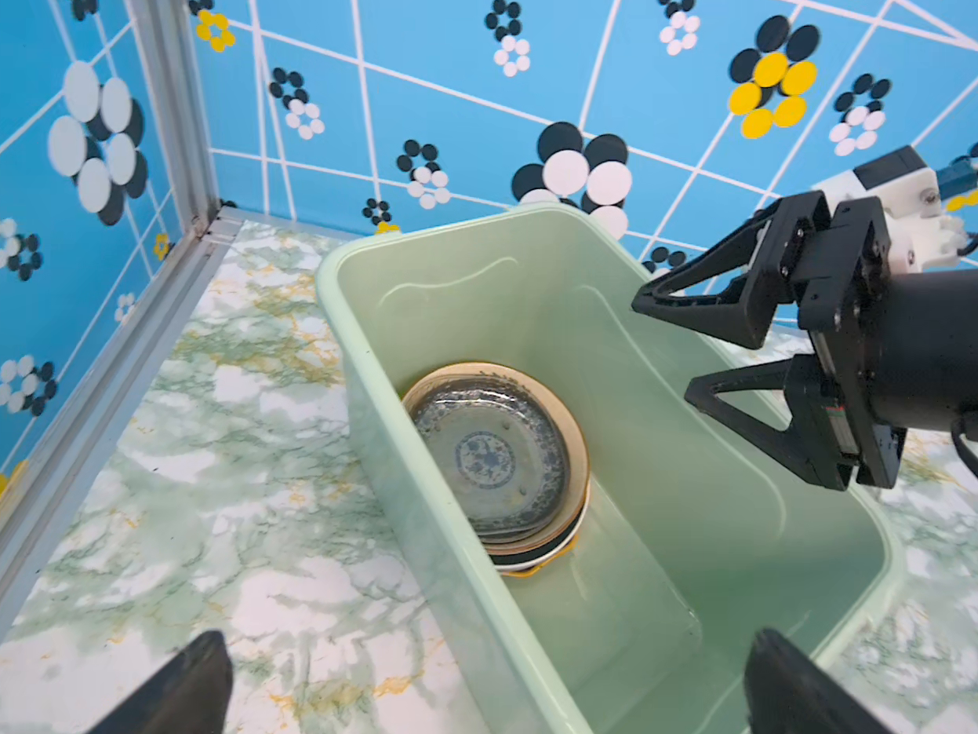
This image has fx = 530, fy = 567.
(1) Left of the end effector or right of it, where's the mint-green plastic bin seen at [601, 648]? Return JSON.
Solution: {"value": "right"}
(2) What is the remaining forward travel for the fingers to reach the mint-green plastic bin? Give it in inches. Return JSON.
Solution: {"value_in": 8.8}
